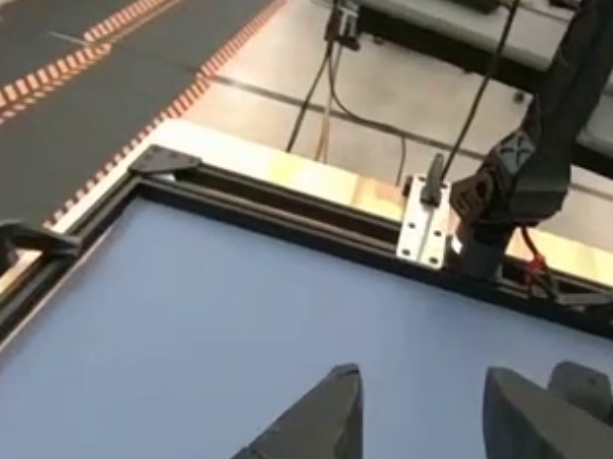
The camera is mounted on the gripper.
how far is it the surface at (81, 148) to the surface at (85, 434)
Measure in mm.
From the surface at (81, 148) to the surface at (85, 434) it is 1965 millimetres.

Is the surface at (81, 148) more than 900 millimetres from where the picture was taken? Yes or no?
Yes.

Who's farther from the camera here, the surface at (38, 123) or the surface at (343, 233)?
Given the surface at (38, 123) and the surface at (343, 233), the farther one from the lens is the surface at (38, 123).

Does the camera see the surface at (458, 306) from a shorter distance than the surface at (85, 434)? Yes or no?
No.

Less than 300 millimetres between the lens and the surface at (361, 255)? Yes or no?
No.

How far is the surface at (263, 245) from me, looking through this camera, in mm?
In camera coordinates, the surface at (263, 245) has a depth of 672 millimetres.

